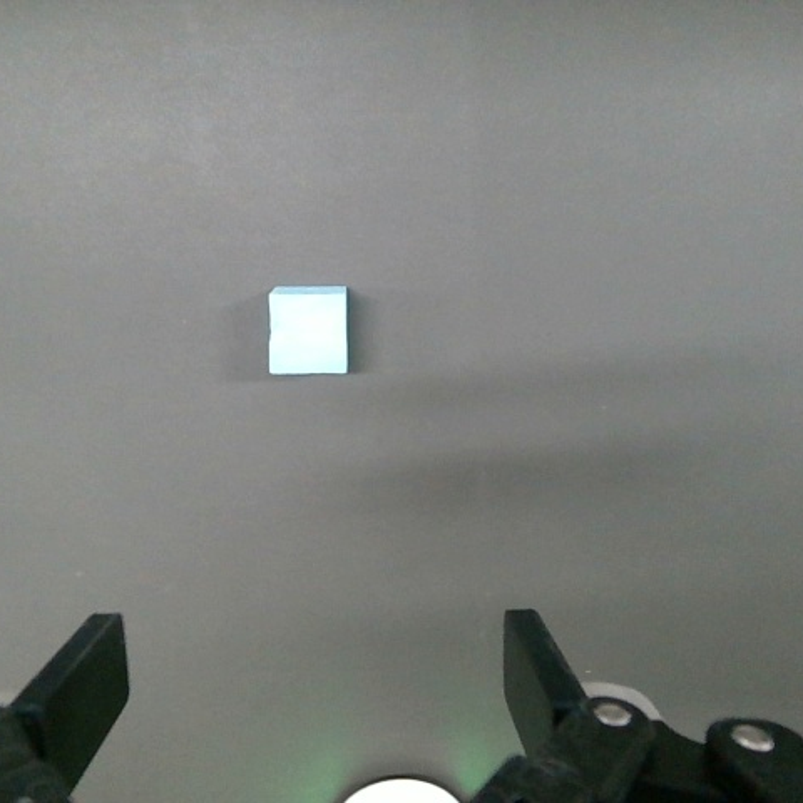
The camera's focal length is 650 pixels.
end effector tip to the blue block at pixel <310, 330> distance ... 35 cm
